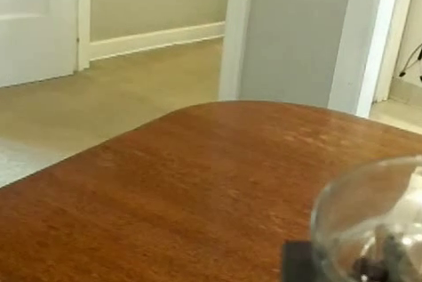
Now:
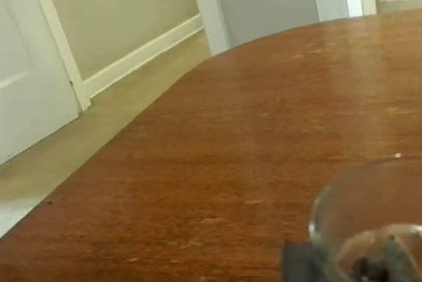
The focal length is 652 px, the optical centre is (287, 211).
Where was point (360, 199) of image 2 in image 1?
moved
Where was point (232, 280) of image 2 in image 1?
out of view
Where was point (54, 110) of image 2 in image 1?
[50, 59]
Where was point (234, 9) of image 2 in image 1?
[258, 35]
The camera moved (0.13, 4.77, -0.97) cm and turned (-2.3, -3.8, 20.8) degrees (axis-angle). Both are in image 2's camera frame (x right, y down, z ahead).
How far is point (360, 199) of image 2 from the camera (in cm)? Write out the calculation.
In image 1: it moved, so can't triangulate
Estimated depth ≈ 17.5 cm
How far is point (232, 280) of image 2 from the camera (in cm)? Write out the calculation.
In image 1: out of view, so can't triangulate
Estimated depth ≈ 31.1 cm
